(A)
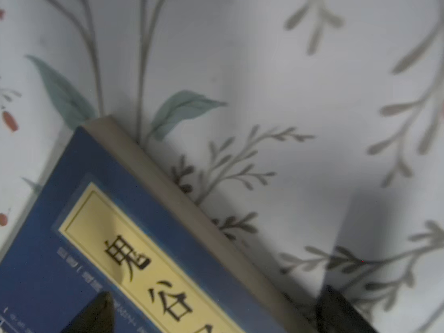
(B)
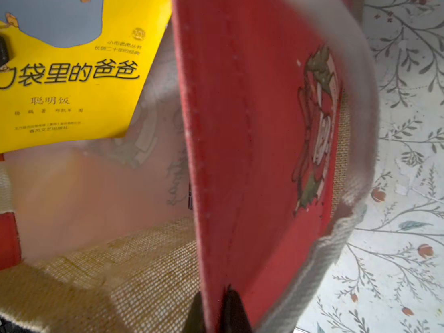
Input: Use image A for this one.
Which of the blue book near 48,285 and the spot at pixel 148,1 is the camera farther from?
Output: blue book near 48,285
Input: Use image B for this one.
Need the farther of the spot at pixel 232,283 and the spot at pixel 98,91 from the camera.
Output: spot at pixel 98,91
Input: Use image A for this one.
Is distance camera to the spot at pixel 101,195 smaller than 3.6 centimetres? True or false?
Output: false
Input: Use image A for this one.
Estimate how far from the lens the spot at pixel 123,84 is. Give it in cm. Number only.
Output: 9.0
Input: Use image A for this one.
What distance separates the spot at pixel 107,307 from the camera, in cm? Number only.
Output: 9.2
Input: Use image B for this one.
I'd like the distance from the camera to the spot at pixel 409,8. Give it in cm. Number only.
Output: 23.6
